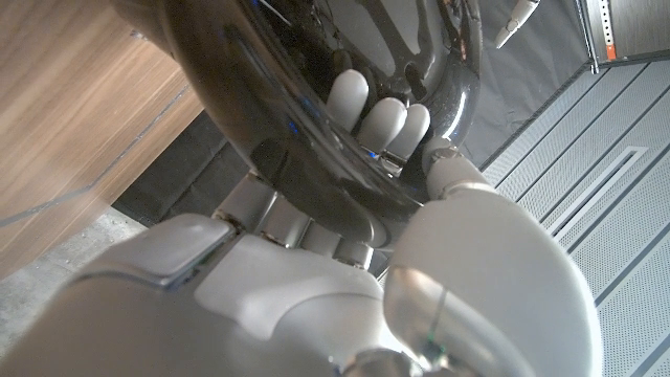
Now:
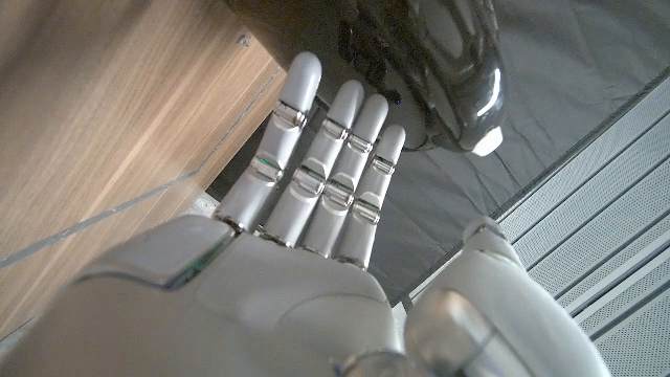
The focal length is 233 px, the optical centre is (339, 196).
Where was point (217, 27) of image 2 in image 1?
[93, 11]
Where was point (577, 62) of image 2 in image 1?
[488, 89]
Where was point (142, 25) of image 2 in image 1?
out of view
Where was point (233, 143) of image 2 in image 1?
[148, 150]
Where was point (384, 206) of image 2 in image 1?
hidden
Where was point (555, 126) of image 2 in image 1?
[473, 142]
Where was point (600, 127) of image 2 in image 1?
[505, 144]
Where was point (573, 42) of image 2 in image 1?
[485, 72]
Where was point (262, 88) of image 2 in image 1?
[182, 89]
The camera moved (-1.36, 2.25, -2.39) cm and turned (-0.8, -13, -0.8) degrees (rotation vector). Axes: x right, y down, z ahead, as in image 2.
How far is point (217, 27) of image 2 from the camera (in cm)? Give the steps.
Match in image 1: (93, 11)
Lens distortion: small, but non-square pixels can throw off triangulation
Depth ≈ 21.3 cm
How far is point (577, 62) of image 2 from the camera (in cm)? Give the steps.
Match in image 1: (488, 89)
Lens distortion: small, but non-square pixels can throw off triangulation
Depth ≈ 75.9 cm
